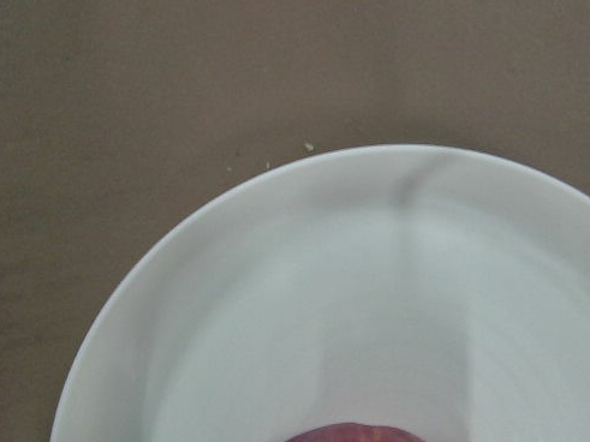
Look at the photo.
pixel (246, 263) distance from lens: 16 centimetres.
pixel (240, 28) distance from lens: 17 centimetres.
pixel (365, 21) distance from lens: 17 centimetres.
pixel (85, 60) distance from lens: 17 centimetres.
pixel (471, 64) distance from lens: 16 centimetres.
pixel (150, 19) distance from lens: 17 centimetres.
